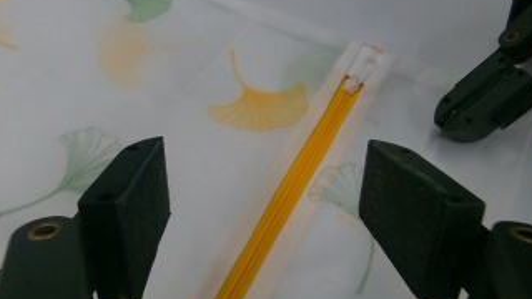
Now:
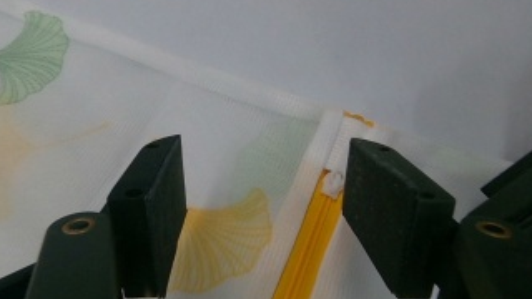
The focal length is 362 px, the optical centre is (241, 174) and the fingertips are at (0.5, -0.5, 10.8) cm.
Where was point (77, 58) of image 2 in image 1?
[181, 1]
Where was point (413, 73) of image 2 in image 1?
[418, 25]
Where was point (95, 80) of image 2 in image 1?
[193, 14]
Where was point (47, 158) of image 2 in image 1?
[162, 55]
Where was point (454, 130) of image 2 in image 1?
[442, 60]
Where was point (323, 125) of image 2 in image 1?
[346, 51]
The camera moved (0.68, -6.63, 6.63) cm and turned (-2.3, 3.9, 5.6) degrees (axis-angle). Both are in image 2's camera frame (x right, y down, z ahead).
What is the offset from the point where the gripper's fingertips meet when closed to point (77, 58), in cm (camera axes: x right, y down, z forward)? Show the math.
In image 1: (181, 1)
Lens distortion: small
Without the rotation = (181, 1) rotated by (2.3, -3.9, -5.6) degrees = (136, -12)
Disparity in y = -12 − 58 = -70 px
Pixels from centre = -12 − 174 = -186 px
Depth = (focal length × move down − pixels from centre × move ahead) / disparity = (362 × (-6.63) − (-186) × 6.63) / (-70) = (-2400.06 − (-1233.18)) / (-70) = -1166.88 / (-70) = 16.7 cm
Right of the camera = (x − centre x) × depth / focal length = (77 − 241) × 16.7 / 362 = -7.6 cm
Down from the camera = (y − centre y) × depth / focal length = (58 − 174) × 16.7 / 362 = -5.4 cm
From the fingertips = (right, down, depth) − fingertips = (-7.6, -5.4, 16.7) − (0.5, -0.5, 10.8) = (-8.1, -4.9, 5.9) cm
Between the fingers? no
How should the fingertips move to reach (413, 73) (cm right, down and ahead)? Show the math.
In image 1: (418, 25)
Lens distortion: small
Without the rotation = (418, 25) rotated by (2.3, -3.9, -5.6) degrees = (376, -3)
Disparity in y = -3 − 73 = -76 px
Pixels from centre = -3 − 174 = -177 px
Depth = (focal length × move down − pixels from centre × move ahead) / disparity = (362 × (-6.63) − (-177) × 6.63) / (-76) = (-2400.06 − (-1173.51)) / (-76) = -1226.55 / (-76) = 16.1 cm
Right of the camera = (x − centre x) × depth / focal length = (413 − 241) × 16.1 / 362 = 7.6 cm
Down from the camera = (y − centre y) × depth / focal length = (73 − 174) × 16.1 / 362 = -4.5 cm
From the fingertips = (right, down, depth) − fingertips = (7.6, -4.5, 16.1) − (0.5, -0.5, 10.8) = (7.1, -4.0, 5.3) cm
Between the fingers? no
